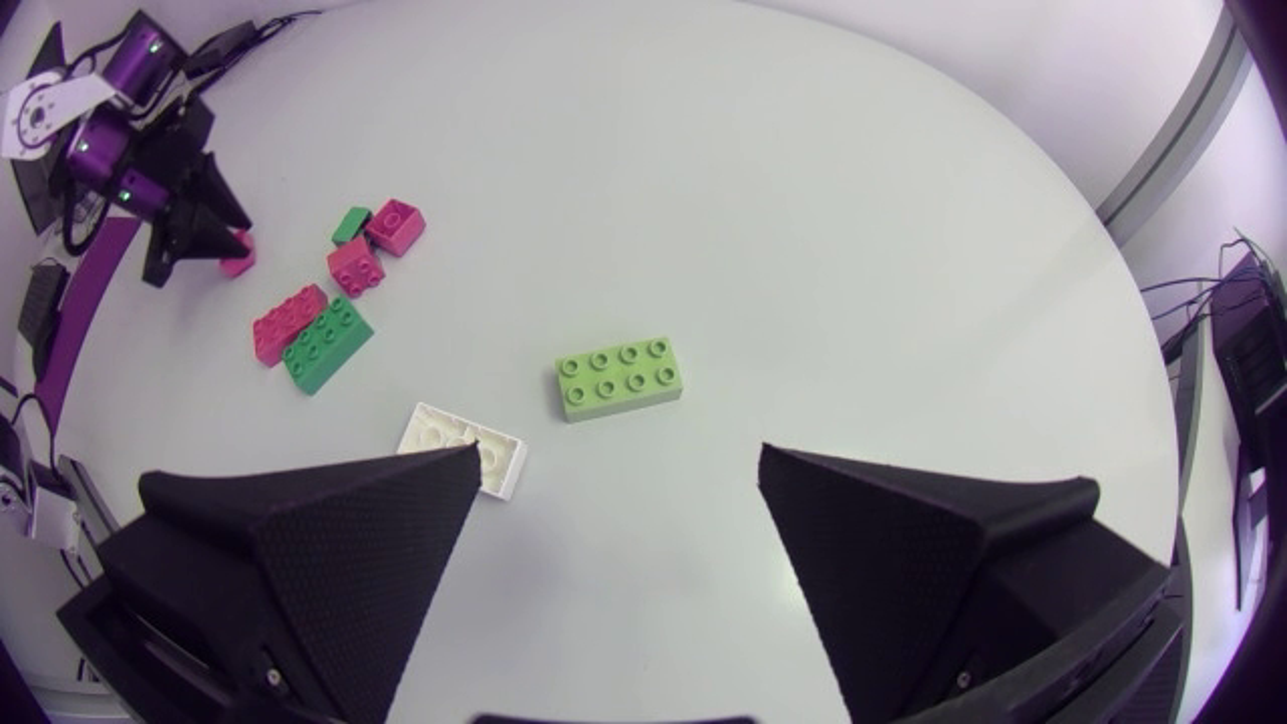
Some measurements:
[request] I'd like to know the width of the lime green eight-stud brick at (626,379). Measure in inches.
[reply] 1.3 in
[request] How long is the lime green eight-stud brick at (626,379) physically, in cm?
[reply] 6.1 cm
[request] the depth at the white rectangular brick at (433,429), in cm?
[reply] 22.2 cm
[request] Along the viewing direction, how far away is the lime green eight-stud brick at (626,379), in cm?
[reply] 23.7 cm
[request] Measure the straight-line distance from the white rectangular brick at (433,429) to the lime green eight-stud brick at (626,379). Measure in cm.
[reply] 10.6 cm
